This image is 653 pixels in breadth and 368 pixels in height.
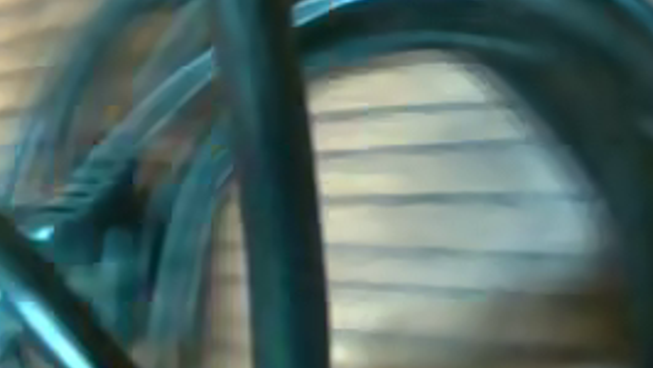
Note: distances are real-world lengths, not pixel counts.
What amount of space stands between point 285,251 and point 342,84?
0.08 m

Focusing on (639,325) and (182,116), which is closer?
(639,325)

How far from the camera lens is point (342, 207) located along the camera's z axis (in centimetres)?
13.6

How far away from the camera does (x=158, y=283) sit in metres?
0.14

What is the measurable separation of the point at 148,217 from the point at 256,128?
0.09 metres

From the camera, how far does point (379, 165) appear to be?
133 millimetres

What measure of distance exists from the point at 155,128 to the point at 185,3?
23 millimetres

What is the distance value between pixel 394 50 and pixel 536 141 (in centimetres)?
2.6

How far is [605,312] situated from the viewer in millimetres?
119

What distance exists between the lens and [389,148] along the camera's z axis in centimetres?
13.2

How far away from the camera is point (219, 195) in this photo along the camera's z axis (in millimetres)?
141

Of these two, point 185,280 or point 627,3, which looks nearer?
point 627,3

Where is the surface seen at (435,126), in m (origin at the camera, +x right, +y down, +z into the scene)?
(0.017, -0.009, 0.128)

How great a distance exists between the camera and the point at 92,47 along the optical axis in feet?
0.49

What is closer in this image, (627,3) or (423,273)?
(627,3)

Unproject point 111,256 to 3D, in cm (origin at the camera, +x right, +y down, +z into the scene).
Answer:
(-4.0, 1.4, 14.7)

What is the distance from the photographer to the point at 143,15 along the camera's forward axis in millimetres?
146

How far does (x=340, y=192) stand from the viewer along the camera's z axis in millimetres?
136

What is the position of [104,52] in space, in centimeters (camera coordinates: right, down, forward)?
(-4.2, -2.5, 14.9)

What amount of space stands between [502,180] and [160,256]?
62 millimetres
